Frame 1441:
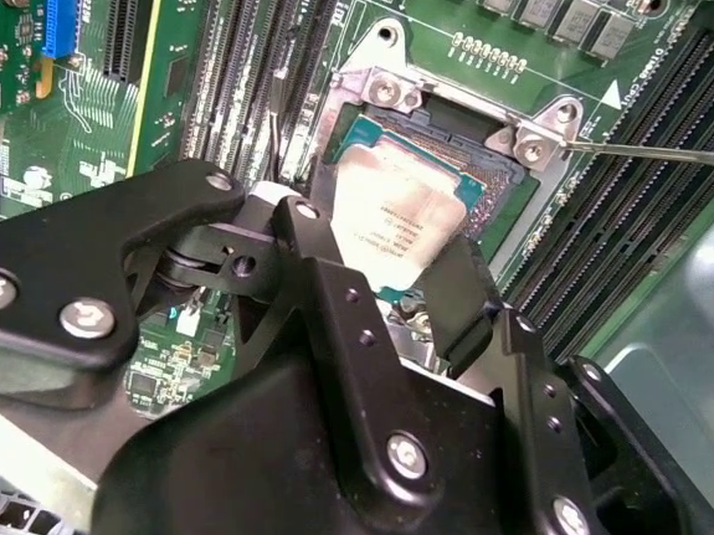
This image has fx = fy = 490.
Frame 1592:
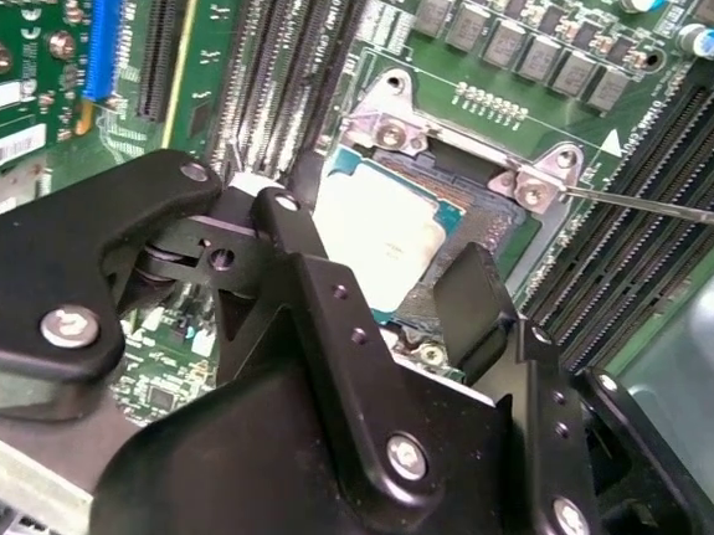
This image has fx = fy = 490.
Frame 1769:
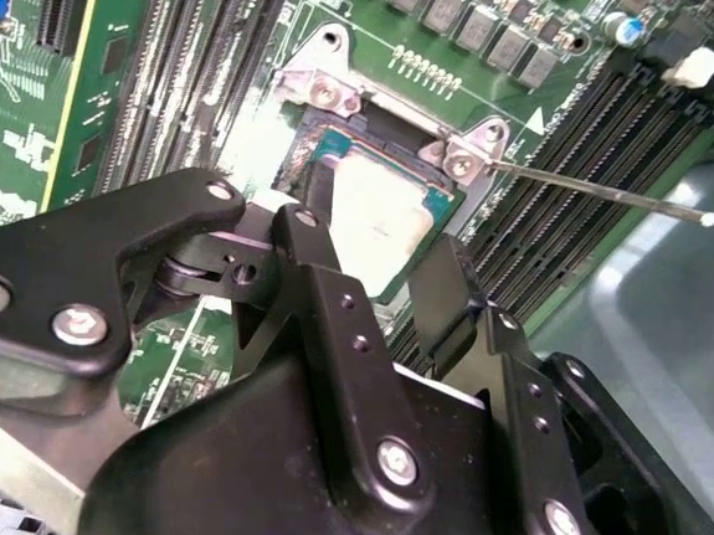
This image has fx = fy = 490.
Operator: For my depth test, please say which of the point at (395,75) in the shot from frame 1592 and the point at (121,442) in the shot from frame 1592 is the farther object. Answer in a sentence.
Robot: I think the point at (395,75) in the shot from frame 1592.
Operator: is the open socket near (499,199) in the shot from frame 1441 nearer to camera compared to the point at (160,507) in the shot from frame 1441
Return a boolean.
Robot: false
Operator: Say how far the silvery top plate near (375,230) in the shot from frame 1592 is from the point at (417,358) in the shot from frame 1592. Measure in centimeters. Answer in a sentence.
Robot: I get 5.6cm.
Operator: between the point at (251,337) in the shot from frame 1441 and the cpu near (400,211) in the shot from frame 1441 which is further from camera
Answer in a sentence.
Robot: The cpu near (400,211) in the shot from frame 1441 lies farther out.
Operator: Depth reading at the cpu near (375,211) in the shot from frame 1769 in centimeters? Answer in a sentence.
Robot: It's 15.4cm away.
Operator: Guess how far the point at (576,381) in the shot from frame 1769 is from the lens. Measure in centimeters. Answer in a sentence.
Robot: I'd say 11.3cm.
